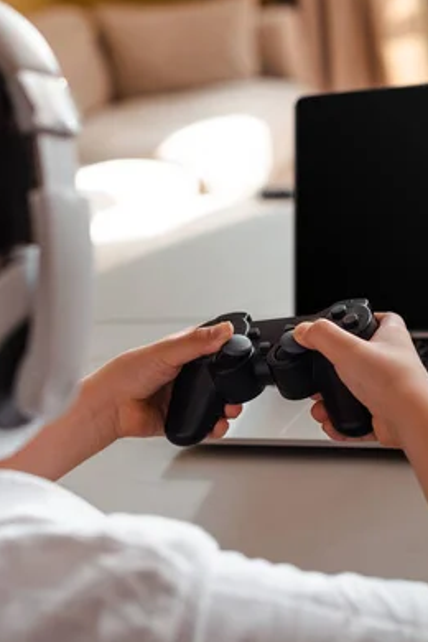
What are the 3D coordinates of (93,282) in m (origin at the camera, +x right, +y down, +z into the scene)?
(-0.06, -0.02, 0.54)

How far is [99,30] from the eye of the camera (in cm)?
440

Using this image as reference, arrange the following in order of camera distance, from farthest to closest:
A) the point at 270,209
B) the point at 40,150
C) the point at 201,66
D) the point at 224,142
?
the point at 201,66 → the point at 224,142 → the point at 270,209 → the point at 40,150

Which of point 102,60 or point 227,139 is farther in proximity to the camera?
point 102,60

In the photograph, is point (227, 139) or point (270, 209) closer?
point (270, 209)

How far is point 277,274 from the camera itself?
1465 mm

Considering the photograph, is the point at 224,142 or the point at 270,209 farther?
the point at 224,142

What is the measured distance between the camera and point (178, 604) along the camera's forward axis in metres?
0.49

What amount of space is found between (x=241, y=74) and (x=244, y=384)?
351cm

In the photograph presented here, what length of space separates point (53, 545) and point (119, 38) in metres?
3.98

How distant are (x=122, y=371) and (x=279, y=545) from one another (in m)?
0.20

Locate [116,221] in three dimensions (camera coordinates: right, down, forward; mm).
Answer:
(-167, -170, 1933)

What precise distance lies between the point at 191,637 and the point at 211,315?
871 millimetres

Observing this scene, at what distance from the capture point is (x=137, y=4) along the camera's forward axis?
473 centimetres

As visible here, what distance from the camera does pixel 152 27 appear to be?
427 cm

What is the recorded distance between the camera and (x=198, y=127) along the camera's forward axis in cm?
360

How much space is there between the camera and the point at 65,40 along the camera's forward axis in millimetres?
4075

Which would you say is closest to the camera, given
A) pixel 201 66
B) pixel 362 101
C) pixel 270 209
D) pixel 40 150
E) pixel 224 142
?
pixel 40 150

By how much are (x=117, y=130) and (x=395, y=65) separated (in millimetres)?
1156

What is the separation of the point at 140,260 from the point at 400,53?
278 centimetres

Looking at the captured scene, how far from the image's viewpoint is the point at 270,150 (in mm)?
3647

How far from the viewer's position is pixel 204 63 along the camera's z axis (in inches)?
166

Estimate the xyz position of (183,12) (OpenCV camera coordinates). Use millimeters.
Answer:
(-115, -1167, 4273)
